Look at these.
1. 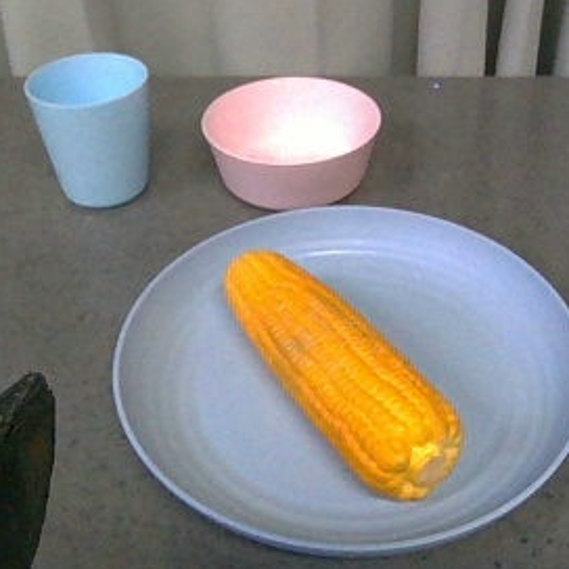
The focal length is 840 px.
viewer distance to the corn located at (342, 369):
36.5 cm.
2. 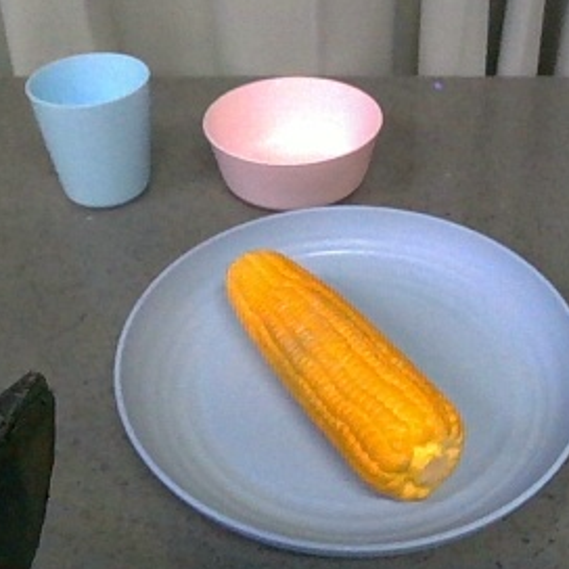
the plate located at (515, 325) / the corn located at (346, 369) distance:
11.8 cm.
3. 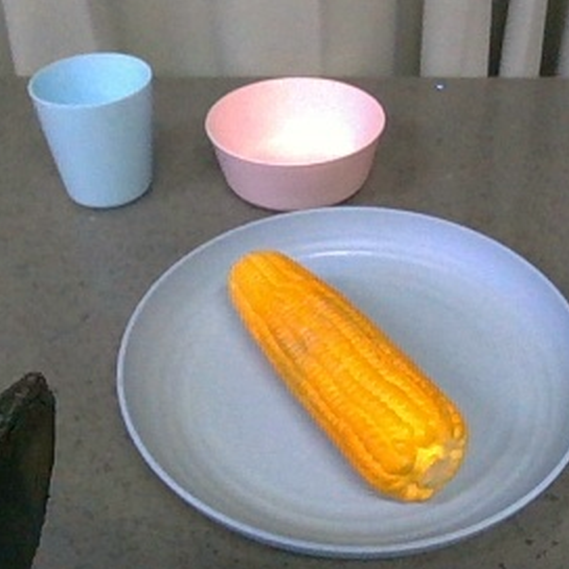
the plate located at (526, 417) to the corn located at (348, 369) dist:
9.5 cm.
